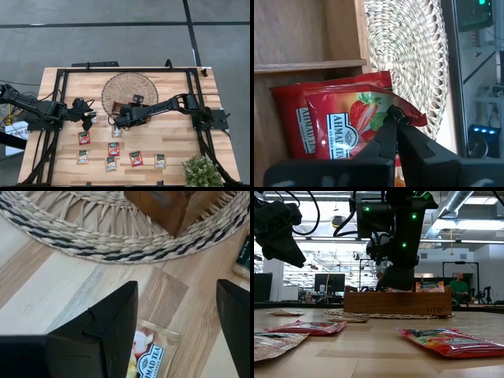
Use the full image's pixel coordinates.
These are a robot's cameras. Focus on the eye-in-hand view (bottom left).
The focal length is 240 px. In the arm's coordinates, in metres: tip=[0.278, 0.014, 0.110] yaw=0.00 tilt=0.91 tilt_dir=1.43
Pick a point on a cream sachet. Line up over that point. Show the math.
Cream sachet: at (145, 352)
Going straight down, the gripper lands at: (147, 339)
Error right in the image ≈ -0.002 m
Error up in the image ≈ -0.011 m
Image right, in the arm's axes = (cos(yaw), sin(yaw)) = (cos(0.00), sin(0.00)) = (1.000, 0.000)
Image up, in the arm's axes = (-sin(yaw), cos(yaw)) = (0.000, 1.000)
Move = error right × image right + error up × image up = -0.002 × (1.000, 0.000) + (-0.011) × (0.000, 1.000) = (-0.002, -0.011) m
New position = tip + move = (0.278, 0.014) + (-0.002, -0.011) = (0.276, 0.003) m
Distance to move = √((-0.002)² + (-0.011)²) = 0.011 m
Lined up already (within 0.02 m)? 0.011 < 0.02, so yes
